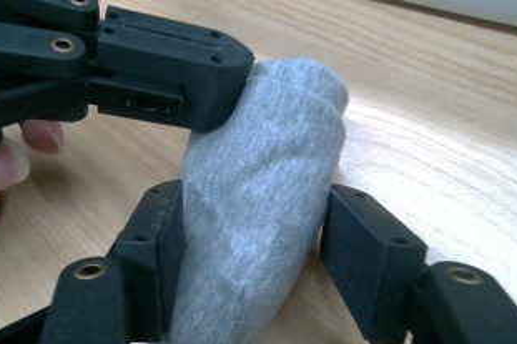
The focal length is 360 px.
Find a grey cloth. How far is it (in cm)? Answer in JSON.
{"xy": [260, 165], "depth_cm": 8.3}
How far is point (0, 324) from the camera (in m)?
0.14
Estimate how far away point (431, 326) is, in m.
0.06
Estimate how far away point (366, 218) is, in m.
0.07
